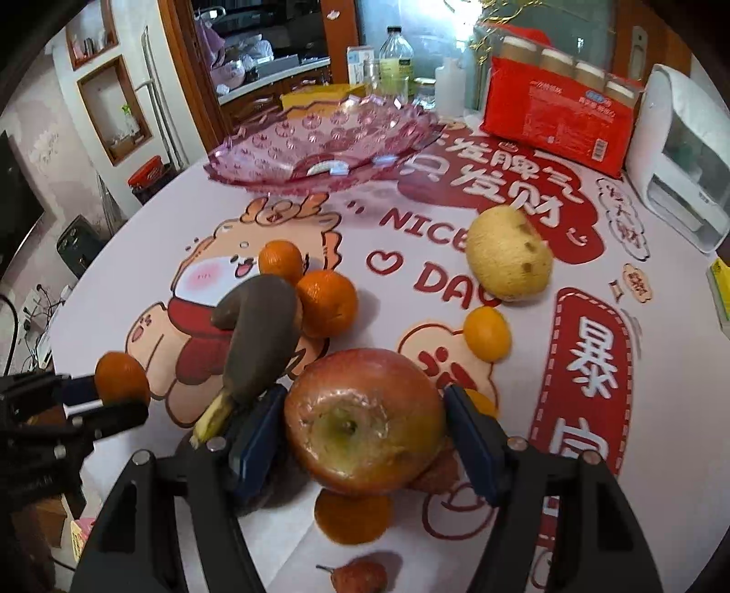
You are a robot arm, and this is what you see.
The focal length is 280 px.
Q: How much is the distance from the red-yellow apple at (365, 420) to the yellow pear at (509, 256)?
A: approx. 5.4 inches
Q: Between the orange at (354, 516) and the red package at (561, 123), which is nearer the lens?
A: the orange
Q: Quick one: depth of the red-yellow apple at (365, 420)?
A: approx. 3.5 inches
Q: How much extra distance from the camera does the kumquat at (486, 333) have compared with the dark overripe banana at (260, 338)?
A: approx. 1.7 inches
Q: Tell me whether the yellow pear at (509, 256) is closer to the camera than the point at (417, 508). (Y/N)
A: N
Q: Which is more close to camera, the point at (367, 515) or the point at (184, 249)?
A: the point at (367, 515)
